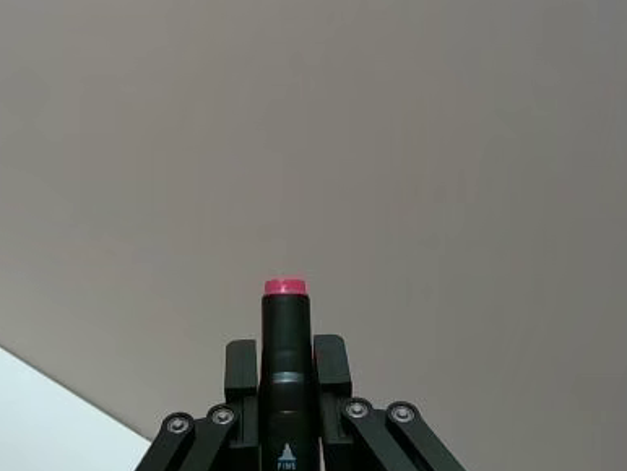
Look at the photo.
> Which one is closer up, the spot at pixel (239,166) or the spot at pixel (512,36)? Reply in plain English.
It looks like the spot at pixel (512,36) is nearer.
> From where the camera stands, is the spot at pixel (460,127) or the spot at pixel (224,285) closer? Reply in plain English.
That would be the spot at pixel (460,127).
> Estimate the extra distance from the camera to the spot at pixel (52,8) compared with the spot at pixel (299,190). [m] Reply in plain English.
That's about 0.056 m.
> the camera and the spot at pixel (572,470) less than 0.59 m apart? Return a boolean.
true
